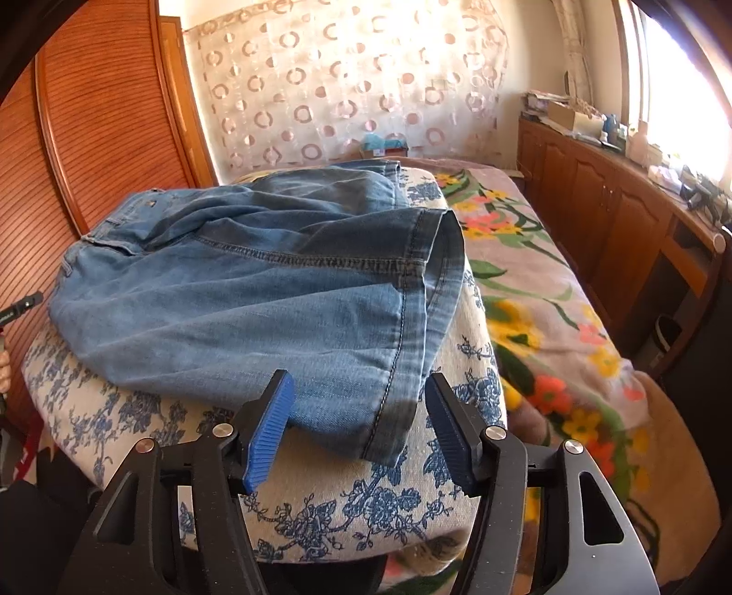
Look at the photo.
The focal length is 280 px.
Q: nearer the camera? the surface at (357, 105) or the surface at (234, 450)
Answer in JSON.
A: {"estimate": "surface at (234, 450)"}
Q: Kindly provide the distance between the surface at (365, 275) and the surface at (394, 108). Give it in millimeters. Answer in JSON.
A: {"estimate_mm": 2002}
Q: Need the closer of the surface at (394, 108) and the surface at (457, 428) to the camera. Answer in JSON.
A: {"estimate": "surface at (457, 428)"}
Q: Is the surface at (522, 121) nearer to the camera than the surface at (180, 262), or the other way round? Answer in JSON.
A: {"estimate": "surface at (180, 262)"}
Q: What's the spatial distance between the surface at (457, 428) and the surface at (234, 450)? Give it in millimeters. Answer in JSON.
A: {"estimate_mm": 70}
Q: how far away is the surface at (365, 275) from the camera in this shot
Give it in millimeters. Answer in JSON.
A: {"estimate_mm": 204}
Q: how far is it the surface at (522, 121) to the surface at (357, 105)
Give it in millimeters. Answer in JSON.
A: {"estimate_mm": 1217}
